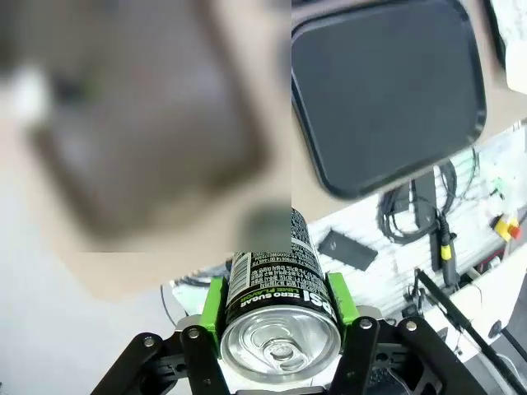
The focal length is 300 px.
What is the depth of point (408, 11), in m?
0.323
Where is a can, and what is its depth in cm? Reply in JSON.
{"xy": [281, 339], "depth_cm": 11.0}
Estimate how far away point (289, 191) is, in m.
0.417
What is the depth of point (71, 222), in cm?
37.5
